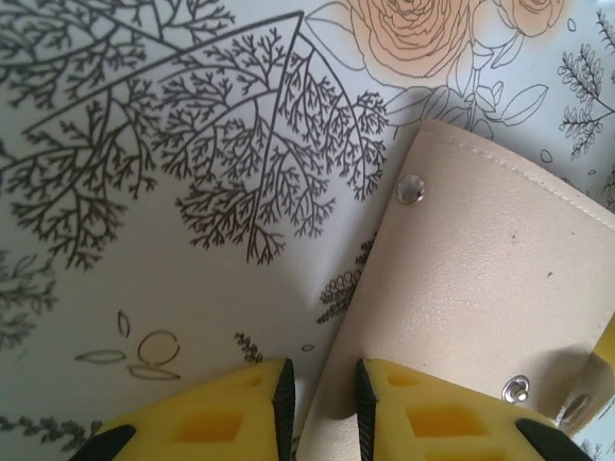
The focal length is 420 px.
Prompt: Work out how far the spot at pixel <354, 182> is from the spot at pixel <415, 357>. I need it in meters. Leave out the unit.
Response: 0.043

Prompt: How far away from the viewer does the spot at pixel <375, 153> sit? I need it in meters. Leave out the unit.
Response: 0.092

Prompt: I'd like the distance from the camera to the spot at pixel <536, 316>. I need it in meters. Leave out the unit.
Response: 0.103

